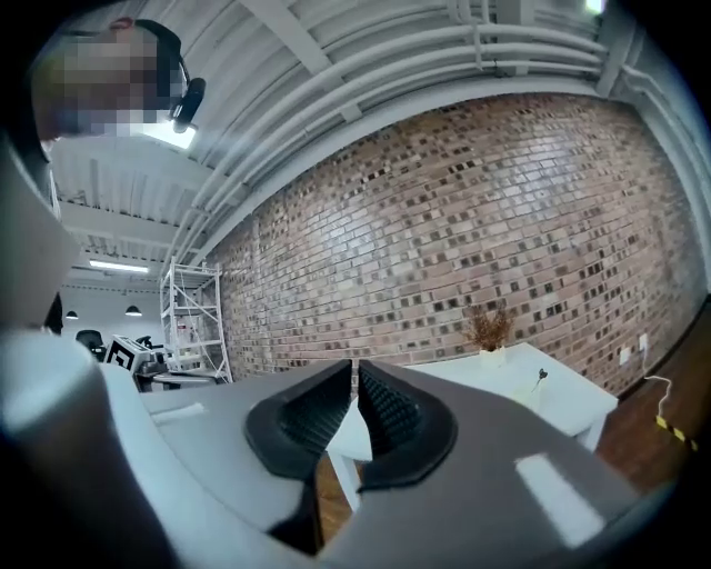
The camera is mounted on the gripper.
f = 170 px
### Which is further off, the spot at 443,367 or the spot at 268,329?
The spot at 268,329.

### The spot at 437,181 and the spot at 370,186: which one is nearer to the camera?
The spot at 437,181.

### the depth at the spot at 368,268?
38.5 in.

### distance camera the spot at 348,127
44.1 in.

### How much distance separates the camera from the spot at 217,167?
42.2 in.

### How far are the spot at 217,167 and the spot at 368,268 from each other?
64.6 in.

